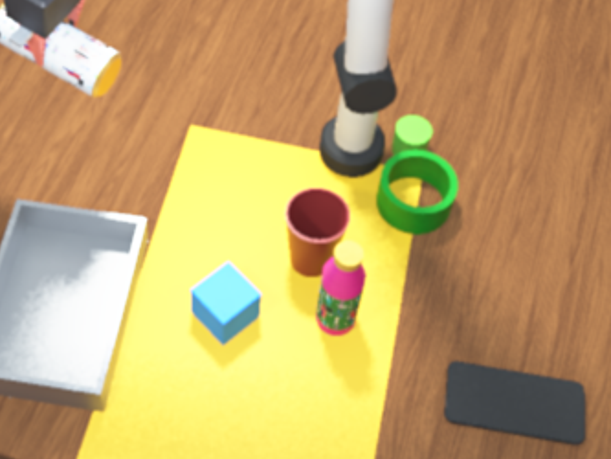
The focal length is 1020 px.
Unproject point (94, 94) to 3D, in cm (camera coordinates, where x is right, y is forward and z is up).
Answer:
(-22.0, 104.6, 14.1)

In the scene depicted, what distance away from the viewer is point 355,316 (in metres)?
1.155

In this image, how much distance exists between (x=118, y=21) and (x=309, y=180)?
376 millimetres

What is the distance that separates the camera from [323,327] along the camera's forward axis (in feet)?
3.841

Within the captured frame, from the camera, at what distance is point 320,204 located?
3.889 feet

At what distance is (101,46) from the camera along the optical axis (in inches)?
40.98

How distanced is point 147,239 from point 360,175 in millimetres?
281

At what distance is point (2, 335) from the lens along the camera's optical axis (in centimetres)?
114.3

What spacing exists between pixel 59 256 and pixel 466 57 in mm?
624

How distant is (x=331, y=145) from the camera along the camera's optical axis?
50.34 inches

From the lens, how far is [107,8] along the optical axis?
1.426 meters

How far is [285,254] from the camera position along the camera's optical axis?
1.230 m

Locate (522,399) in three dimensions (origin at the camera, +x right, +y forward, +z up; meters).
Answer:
(0.238, 1.145, -0.186)

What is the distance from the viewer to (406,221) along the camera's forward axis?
4.059 ft

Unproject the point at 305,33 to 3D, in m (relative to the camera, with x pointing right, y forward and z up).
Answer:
(0.000, 1.426, 0.275)
